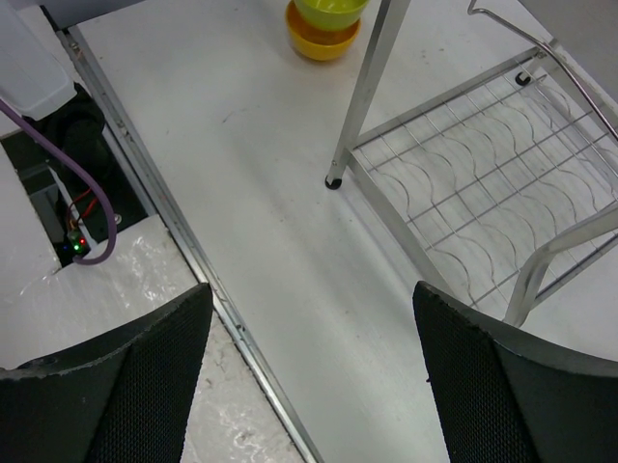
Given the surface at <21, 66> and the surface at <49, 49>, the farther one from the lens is the surface at <49, 49>.
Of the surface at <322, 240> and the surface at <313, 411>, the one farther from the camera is the surface at <322, 240>.
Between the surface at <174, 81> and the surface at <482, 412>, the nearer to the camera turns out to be the surface at <482, 412>.
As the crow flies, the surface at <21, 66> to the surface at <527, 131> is 58.9 cm.
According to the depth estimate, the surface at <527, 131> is 53.3 cm from the camera.
